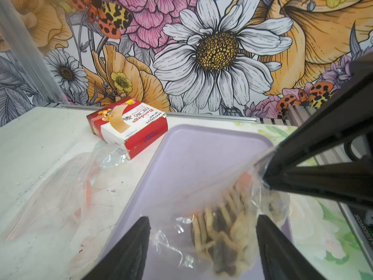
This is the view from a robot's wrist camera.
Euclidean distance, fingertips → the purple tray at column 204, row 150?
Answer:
The fingertips are 0.224 meters from the purple tray at column 204, row 150.
